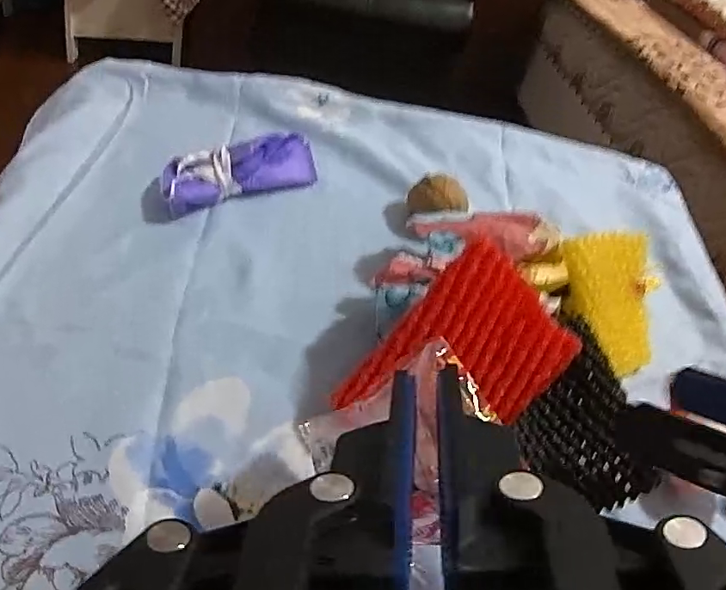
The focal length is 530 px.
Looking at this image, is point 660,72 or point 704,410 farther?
point 660,72

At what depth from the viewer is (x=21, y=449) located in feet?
0.604

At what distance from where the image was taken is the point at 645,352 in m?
0.271

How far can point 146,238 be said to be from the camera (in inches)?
10.97

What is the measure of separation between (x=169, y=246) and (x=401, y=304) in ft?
0.449

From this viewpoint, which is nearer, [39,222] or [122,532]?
[122,532]

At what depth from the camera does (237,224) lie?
0.299 meters

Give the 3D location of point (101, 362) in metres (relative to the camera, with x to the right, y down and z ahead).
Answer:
(-0.121, 0.033, 0.222)

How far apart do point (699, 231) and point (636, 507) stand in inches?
24.55

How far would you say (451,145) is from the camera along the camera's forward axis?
388 mm

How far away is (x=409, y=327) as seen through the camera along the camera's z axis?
0.207 metres

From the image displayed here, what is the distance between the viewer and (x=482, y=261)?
202mm

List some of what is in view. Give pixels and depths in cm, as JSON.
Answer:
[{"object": "cloth", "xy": [79, 302], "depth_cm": 24.1}]

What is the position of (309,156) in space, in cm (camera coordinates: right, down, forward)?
(-3.6, -8.8, 33.1)

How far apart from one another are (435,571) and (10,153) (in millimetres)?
1270

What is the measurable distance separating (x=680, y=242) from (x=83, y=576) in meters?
0.440

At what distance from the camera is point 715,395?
0.171m

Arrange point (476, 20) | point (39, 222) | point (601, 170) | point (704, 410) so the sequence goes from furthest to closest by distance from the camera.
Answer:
point (476, 20) → point (601, 170) → point (39, 222) → point (704, 410)
